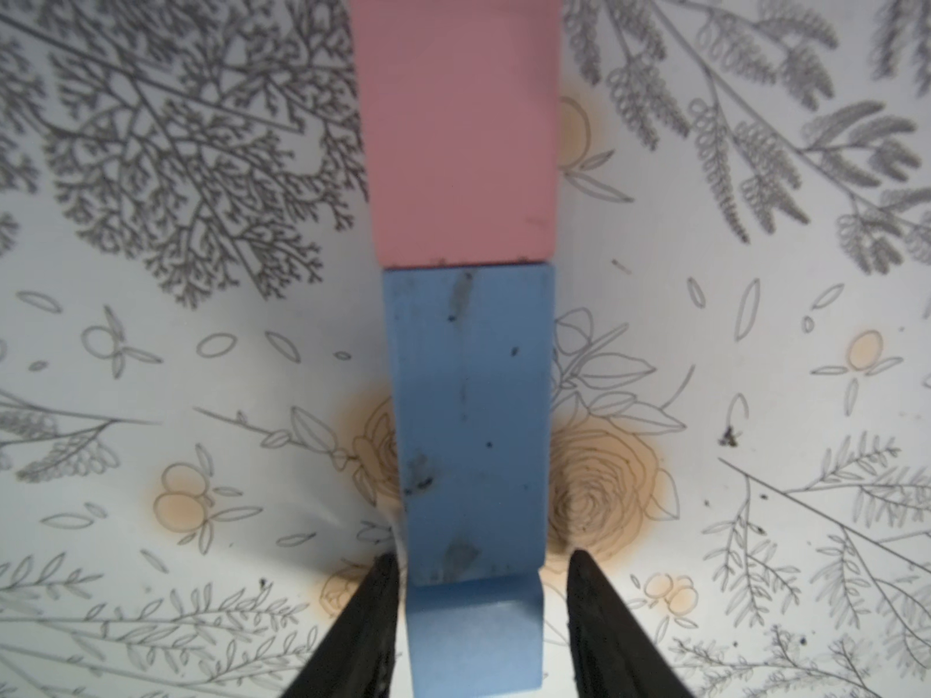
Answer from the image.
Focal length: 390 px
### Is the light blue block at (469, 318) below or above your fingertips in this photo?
above

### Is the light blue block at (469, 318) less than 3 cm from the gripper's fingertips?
no

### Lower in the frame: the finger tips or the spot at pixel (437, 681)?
the spot at pixel (437, 681)

